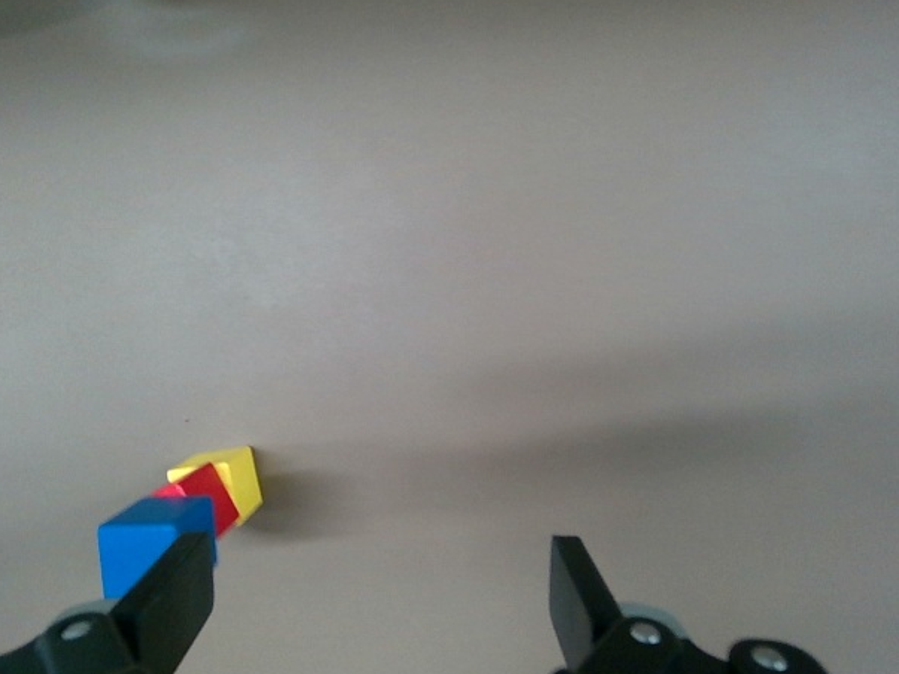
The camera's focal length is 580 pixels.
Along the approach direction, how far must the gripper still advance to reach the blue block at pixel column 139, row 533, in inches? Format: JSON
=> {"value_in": 7}
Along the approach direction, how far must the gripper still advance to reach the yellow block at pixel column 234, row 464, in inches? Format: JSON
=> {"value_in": 11}
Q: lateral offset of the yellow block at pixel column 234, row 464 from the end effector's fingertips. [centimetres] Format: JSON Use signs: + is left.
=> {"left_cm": 13}
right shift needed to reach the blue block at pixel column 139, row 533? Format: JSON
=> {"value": false}
